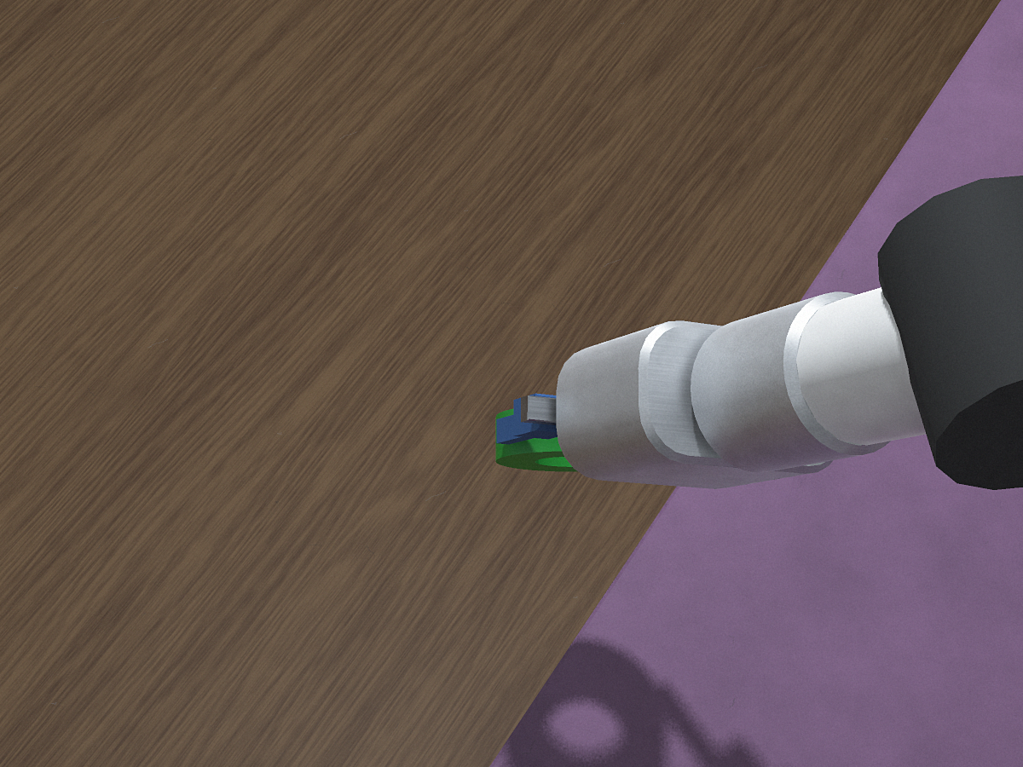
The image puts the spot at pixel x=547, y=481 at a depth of 1.83 meters.
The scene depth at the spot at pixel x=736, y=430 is 0.60 meters.
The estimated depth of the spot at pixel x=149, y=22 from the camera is 2.21 meters.
